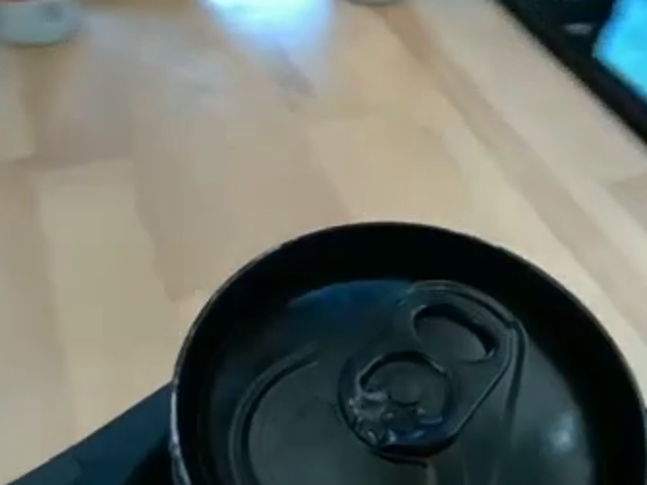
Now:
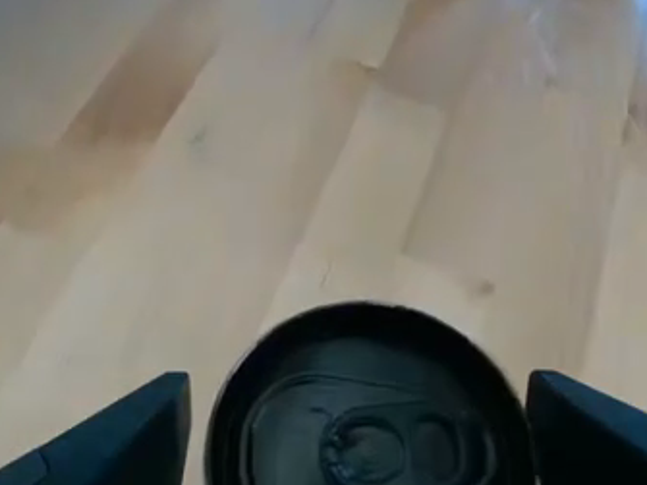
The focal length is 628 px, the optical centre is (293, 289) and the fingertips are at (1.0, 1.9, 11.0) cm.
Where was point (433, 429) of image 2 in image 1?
[433, 323]
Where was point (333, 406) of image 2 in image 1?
[319, 390]
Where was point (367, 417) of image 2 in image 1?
[371, 360]
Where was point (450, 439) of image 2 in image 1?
[456, 319]
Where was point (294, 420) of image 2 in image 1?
[291, 433]
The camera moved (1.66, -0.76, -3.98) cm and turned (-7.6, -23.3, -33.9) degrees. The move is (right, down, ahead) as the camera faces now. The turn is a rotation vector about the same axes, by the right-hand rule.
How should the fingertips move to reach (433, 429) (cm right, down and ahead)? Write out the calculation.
Same point in image 1: (433, 323)
Lens distortion: small
Corrected for the turn = (433, 323) rotated by (7.6, 23.3, 33.9) degrees = (698, 411)
Parallax in x = 698 - 433 = 265 px
Pixels from centre = 698 - 293 = 405 px
Depth = (focal length × move right - pixels from centre × move ahead) / parallax = (628 × 1.66 - 405 × (-3.98)) / 265 = (1042.48 - (-1611.9)) / 265 = 2654.38 / 265 = 10.0 cm
Right of the camera = (x - centre x) × depth / focal length = (433 - 293) × 10.0 / 628 = 2.2 cm
Down from the camera = (y - centre y) × depth / focal length = (429 - 289) × 10.0 / 628 = 2.2 cm
Offset = (right, down, depth) - fingertips = (2.2, 2.2, 10.0) - (1.0, 1.9, 11.0) = (1.2, 0.3, -1.0) cm
Would the fingertips close on that exact spot? yes
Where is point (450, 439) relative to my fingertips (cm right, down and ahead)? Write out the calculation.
Same point in image 1: (456, 319)
Lens distortion: small
Corrected for the turn = (456, 319) rotated by (7.6, 23.3, 33.9) degrees = (728, 424)
Parallax in x = 728 - 450 = 278 px
Pixels from centre = 728 - 293 = 435 px
Depth = (focal length × move right - pixels from centre × move ahead) / parallax = (628 × 1.66 - 435 × (-3.98)) / 278 = (1042.48 - (-1731.3)) / 278 = 2773.78 / 278 = 10.0 cm
Right of the camera = (x - centre x) × depth / focal length = (450 - 293) × 10.0 / 628 = 2.5 cm
Down from the camera = (y - centre y) × depth / focal length = (439 - 289) × 10.0 / 628 = 2.4 cm
Offset = (right, down, depth) - fingertips = (2.5, 2.4, 10.0) - (1.0, 1.9, 11.0) = (1.5, 0.5, -1.0) cm
Would the fingertips close on that exact spot? yes
